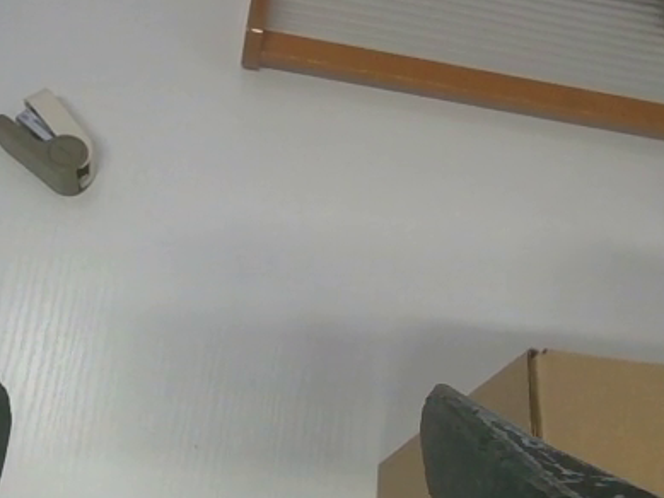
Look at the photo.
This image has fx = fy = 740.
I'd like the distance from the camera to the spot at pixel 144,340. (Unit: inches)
15.8 inches
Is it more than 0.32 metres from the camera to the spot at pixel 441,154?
yep
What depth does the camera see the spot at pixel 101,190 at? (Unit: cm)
44.1 centimetres
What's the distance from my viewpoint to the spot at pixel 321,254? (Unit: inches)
17.8 inches
